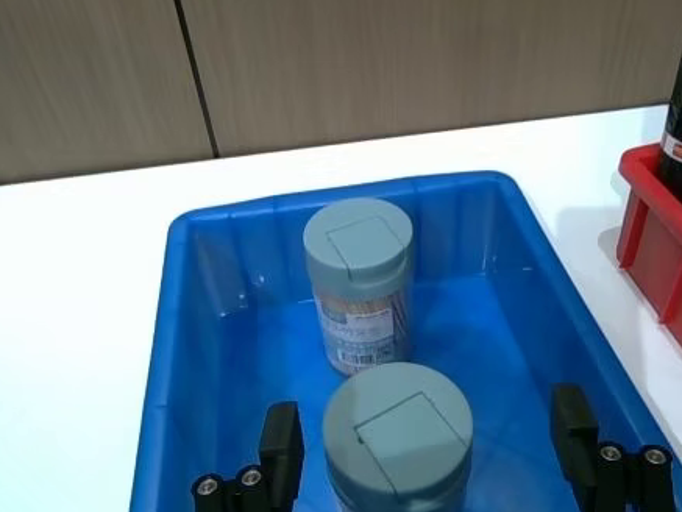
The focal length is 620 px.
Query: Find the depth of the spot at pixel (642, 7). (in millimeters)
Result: ~444 mm
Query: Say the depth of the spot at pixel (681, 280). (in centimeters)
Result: ~29.7 cm
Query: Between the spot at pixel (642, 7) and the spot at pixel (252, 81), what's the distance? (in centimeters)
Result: ~30.6 cm
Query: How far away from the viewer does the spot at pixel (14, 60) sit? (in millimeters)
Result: ~422 mm
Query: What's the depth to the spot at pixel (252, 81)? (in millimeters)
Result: ~452 mm
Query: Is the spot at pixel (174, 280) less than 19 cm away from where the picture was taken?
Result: No
